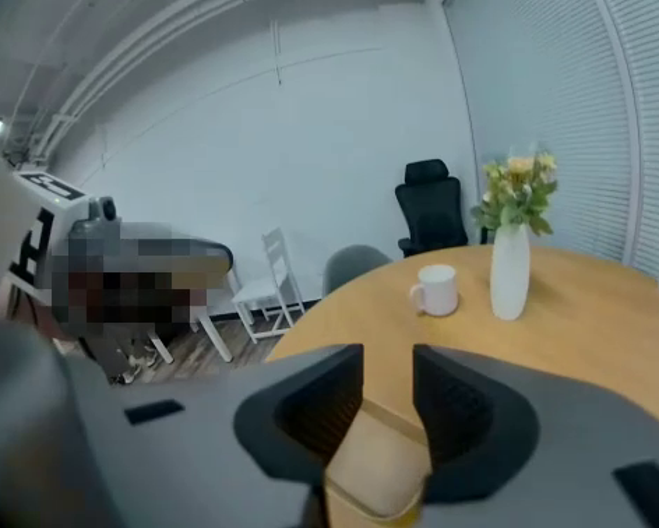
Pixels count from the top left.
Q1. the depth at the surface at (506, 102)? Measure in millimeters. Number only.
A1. 672

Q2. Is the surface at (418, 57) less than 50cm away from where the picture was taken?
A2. no

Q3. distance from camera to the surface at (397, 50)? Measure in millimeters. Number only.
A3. 1144

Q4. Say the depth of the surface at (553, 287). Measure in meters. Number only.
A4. 0.337

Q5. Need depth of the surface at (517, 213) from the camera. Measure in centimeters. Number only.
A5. 23.6

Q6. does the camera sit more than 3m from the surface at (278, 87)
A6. no

